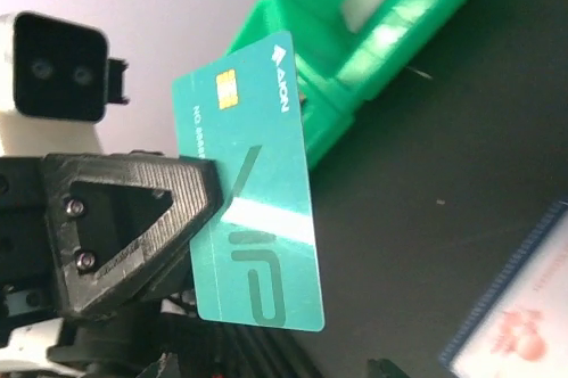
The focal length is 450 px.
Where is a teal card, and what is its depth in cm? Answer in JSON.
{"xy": [246, 187], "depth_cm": 13.3}
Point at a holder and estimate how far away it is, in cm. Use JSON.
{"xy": [559, 352], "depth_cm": 18.2}
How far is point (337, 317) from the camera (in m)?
0.322
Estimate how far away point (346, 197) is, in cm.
35.3
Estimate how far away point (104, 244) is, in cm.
17.2
